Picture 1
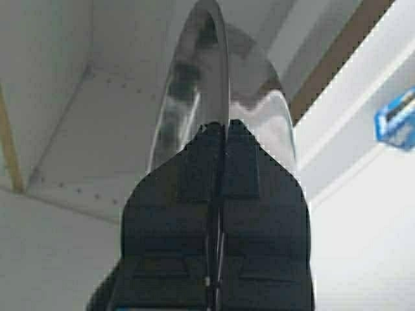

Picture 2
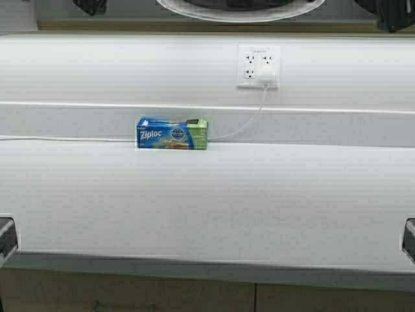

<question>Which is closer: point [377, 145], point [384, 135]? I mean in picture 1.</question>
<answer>Point [384, 135].</answer>
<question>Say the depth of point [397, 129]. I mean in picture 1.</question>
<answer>66.9 centimetres.</answer>
